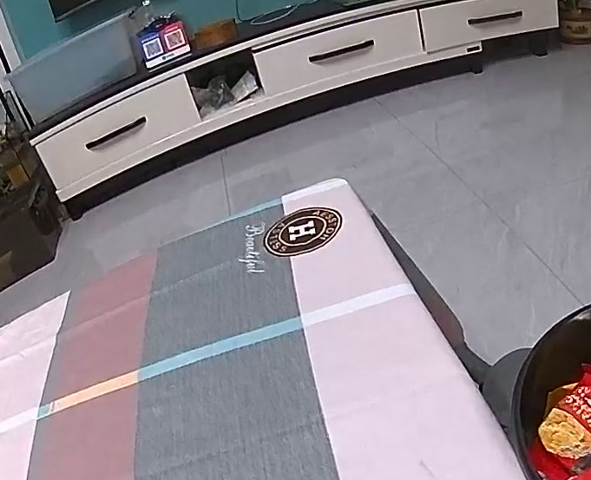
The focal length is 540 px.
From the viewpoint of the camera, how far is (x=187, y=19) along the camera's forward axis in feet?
6.441

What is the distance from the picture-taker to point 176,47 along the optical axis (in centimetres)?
180.9

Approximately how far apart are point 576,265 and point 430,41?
1.220 meters

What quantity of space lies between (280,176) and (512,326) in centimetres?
94.8

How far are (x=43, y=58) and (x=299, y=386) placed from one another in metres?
1.815

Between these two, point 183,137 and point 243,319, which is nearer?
point 243,319

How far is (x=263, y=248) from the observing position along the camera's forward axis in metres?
0.545

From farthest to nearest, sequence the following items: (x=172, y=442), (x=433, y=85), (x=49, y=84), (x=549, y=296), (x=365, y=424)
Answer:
1. (x=433, y=85)
2. (x=49, y=84)
3. (x=549, y=296)
4. (x=172, y=442)
5. (x=365, y=424)

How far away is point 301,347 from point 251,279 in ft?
0.380

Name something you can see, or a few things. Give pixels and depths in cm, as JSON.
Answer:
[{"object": "TV cabinet", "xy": [299, 65], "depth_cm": 186.0}]

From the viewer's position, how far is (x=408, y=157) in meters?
1.529

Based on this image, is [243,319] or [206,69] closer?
[243,319]

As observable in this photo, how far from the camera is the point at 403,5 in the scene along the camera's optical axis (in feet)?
5.918

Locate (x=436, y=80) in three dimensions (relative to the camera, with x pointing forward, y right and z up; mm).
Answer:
(1994, 519, 644)

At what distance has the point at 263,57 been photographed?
1.825 meters

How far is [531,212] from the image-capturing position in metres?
1.156

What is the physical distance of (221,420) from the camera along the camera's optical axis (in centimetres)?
38.0

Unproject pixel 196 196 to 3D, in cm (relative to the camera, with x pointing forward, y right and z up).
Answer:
(174.9, -33.0, 15.0)
